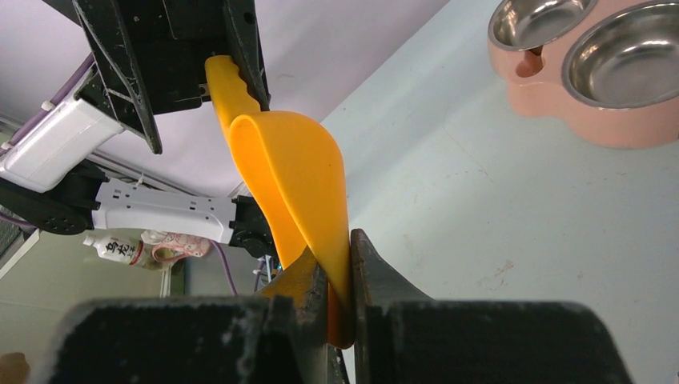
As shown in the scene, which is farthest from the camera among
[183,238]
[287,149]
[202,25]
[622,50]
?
[183,238]

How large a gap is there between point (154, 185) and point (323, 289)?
0.887 meters

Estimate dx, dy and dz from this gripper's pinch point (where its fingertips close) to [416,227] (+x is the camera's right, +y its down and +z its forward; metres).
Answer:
(0.110, 0.034, 0.357)

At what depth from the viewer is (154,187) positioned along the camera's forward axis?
34.02 inches

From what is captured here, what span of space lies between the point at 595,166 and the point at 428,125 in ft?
0.827

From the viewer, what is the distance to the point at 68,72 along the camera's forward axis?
64.0cm

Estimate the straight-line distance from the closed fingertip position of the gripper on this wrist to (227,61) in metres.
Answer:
0.162

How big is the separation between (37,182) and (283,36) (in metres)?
0.476

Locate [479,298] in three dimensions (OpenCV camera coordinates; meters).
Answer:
(0.163, 0.125, 0.408)

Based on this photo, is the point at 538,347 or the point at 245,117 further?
the point at 245,117

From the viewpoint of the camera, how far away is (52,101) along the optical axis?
14.31 inches

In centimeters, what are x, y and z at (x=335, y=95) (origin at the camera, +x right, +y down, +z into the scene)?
(-1.5, -22.8, 81.1)

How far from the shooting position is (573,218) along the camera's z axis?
0.375 metres

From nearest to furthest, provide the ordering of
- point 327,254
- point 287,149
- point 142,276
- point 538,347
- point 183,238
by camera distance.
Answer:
1. point 538,347
2. point 327,254
3. point 287,149
4. point 183,238
5. point 142,276

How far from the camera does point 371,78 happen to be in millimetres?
735

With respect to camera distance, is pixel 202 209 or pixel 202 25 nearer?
pixel 202 25

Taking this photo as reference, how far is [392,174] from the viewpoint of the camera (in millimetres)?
583

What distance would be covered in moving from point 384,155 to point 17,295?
113.6cm

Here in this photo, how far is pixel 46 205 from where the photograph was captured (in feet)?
1.429

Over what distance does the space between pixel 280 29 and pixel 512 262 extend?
58.2 centimetres

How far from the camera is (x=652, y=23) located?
14.33 inches

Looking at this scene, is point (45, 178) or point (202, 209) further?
point (202, 209)

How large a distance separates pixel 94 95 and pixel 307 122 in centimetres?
30.7

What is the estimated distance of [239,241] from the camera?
1.885 ft

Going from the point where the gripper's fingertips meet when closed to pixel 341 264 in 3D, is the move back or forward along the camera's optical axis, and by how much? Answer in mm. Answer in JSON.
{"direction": "back", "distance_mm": 39}

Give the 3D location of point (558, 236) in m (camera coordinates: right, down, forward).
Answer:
(0.239, 0.049, 0.379)

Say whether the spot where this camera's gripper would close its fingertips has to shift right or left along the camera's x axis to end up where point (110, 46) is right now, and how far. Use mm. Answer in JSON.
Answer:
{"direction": "left", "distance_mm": 134}
